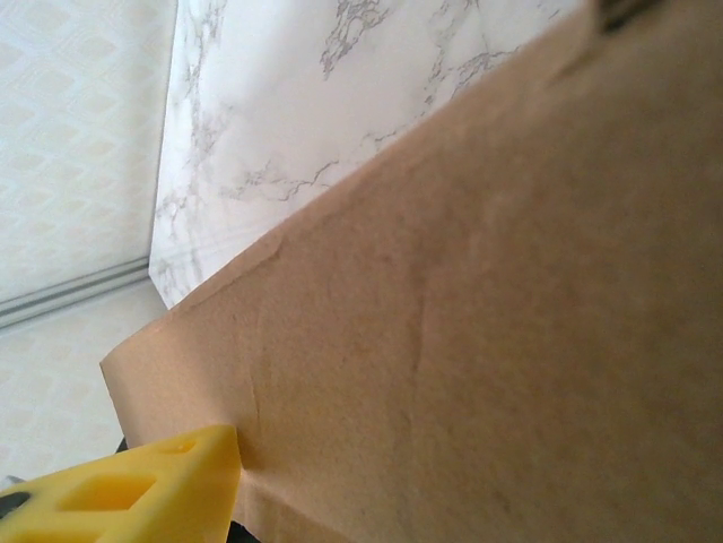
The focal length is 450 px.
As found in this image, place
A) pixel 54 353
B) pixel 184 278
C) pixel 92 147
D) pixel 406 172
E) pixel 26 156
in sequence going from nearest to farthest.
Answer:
pixel 406 172, pixel 26 156, pixel 92 147, pixel 184 278, pixel 54 353

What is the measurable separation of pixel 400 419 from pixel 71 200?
0.59 metres

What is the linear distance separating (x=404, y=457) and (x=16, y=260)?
0.67 m

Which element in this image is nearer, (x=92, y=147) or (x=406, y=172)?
(x=406, y=172)

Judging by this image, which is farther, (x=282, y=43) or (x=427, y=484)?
(x=282, y=43)

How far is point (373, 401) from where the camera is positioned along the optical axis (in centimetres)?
6.9

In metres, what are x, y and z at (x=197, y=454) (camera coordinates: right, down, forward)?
(-0.028, 0.030, 0.075)

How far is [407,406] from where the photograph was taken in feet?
0.21

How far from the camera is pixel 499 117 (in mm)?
54

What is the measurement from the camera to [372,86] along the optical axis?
236 millimetres

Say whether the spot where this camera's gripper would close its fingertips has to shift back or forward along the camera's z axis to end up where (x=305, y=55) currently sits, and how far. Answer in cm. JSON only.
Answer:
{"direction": "forward", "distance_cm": 17.3}

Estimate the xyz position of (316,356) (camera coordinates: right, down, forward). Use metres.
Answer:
(-0.008, 0.014, 0.076)

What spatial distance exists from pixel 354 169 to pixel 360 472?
0.721ft

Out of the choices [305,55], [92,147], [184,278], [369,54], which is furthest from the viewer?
[184,278]

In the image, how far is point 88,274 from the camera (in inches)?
27.42

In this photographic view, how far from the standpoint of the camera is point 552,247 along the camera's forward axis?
5.1 cm

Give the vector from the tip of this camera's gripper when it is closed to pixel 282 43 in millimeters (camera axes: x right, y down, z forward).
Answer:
(-50, -181, 184)

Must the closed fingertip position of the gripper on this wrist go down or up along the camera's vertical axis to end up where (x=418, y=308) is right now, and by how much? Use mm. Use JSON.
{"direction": "up", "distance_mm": 31}

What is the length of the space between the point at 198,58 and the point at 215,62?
1.17 inches

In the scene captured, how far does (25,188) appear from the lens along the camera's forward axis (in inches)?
18.41

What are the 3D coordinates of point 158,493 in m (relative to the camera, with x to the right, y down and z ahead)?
(-0.029, 0.031, 0.063)

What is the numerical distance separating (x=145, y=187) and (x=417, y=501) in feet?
2.03

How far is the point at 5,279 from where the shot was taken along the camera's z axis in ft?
1.92

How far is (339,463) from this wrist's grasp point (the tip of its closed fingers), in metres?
0.02

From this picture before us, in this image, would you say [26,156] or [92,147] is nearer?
[26,156]

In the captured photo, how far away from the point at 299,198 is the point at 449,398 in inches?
10.95

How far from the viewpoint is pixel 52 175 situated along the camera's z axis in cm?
47.6
